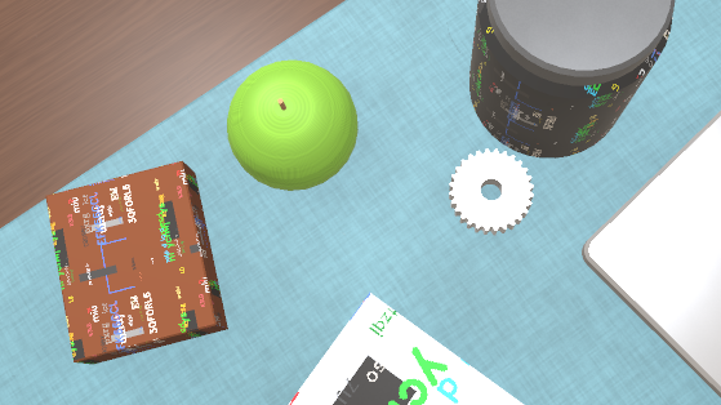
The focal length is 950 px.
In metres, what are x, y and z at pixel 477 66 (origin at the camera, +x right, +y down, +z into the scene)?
(0.055, -0.064, 0.440)

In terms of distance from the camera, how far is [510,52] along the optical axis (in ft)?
1.265

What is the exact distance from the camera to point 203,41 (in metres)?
1.291

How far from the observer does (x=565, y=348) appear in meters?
0.474

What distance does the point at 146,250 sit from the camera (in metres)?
0.470

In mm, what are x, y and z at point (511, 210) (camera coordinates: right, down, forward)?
(76, 4, 477)

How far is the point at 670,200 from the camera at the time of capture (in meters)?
0.473

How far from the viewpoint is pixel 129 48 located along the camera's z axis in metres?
1.297

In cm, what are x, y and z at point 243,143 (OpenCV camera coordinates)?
(-5.6, -2.8, 45.5)

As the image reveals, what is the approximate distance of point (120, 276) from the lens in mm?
469

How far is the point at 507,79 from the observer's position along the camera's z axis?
403 millimetres

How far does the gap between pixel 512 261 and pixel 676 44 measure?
0.148 metres

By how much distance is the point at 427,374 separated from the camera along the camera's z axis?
0.903 ft
